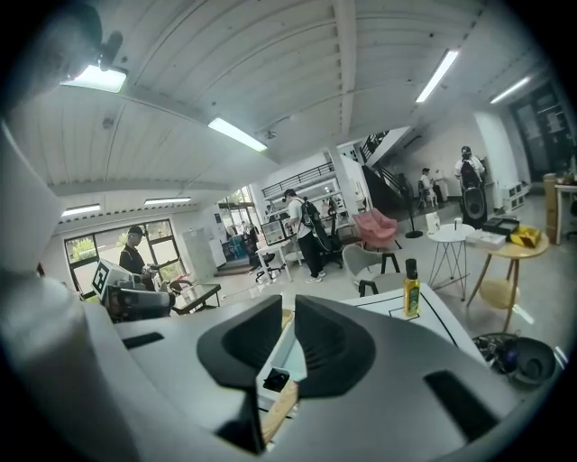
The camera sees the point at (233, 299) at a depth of 241.7 cm.
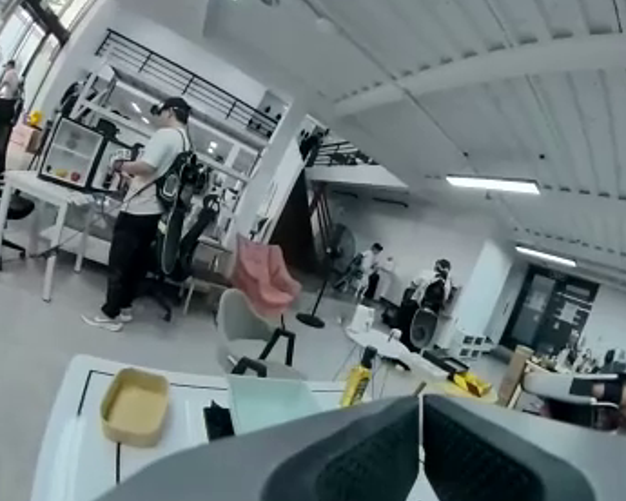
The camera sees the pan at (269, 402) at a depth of 48.6 cm.
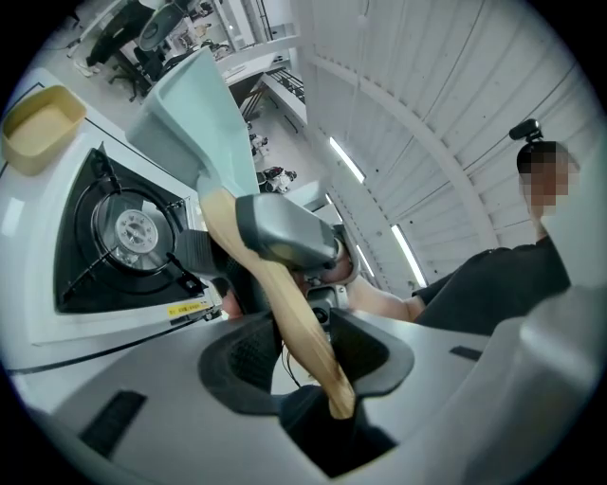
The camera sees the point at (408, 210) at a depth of 215.4 cm.
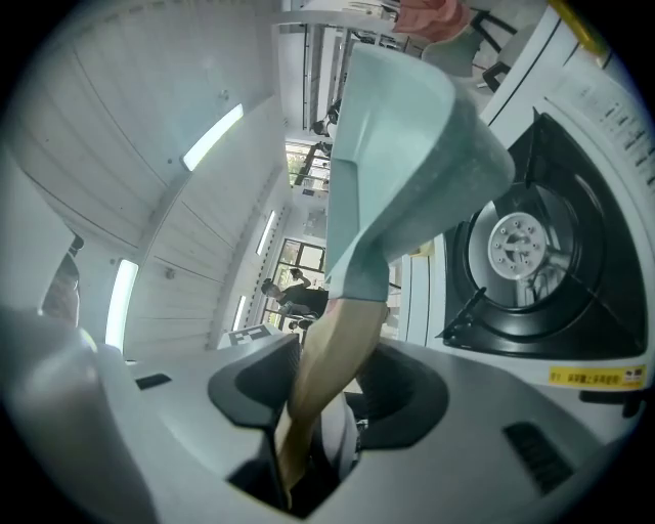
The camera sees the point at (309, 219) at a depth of 498.1 cm.
